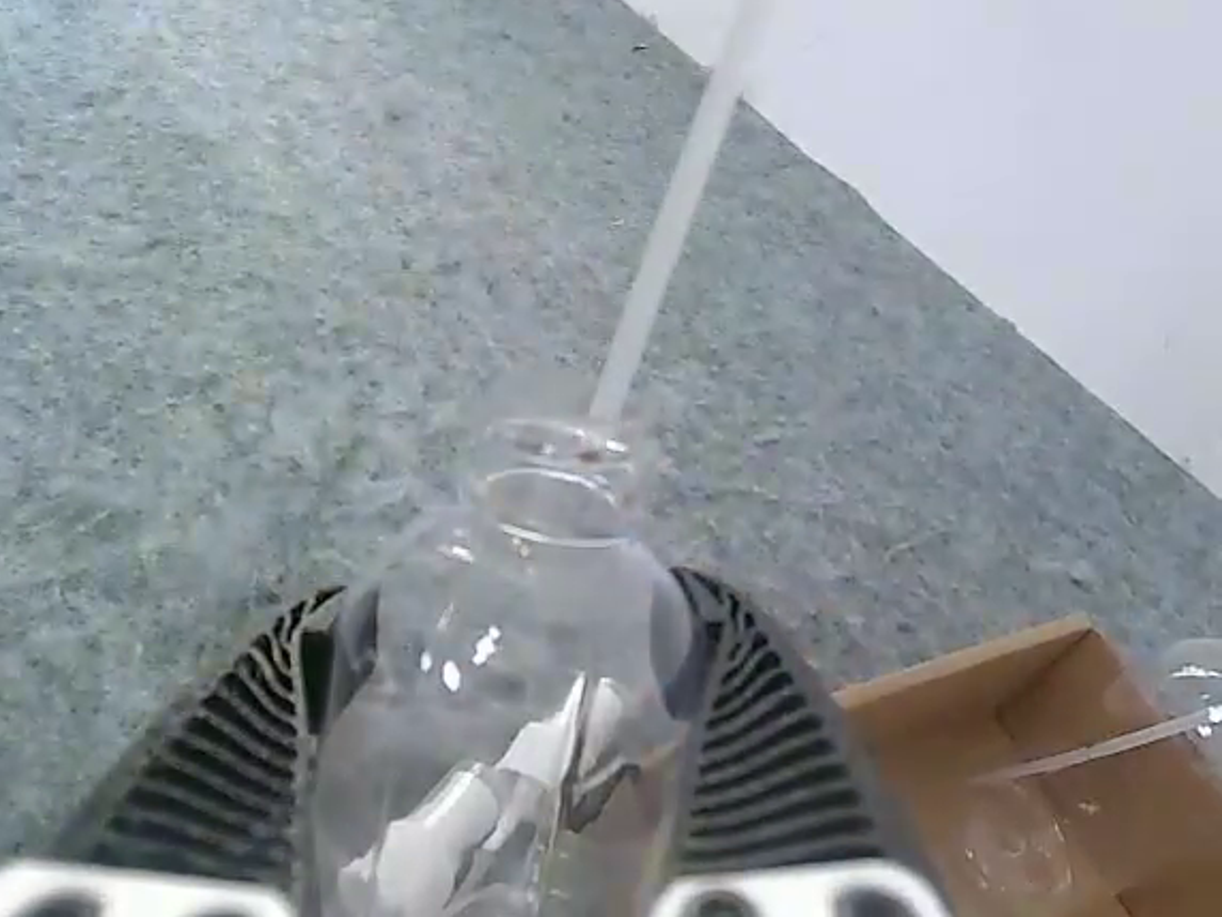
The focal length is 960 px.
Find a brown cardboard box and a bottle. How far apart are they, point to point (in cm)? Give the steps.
Brown cardboard box: at (1043, 691), depth ≈ 28.4 cm
Bottle: at (522, 655), depth ≈ 11.0 cm
Offset across the image ≈ 15.7 cm
Depth offset = 28.4 − 11.0 = 17.4 cm
Straight-line distance = √(offset across the image² + depth offset²) = √(15.7² + 17.4²) = 23.4 cm
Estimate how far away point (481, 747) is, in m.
0.107
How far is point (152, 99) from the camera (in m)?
0.364
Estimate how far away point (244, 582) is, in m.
0.253
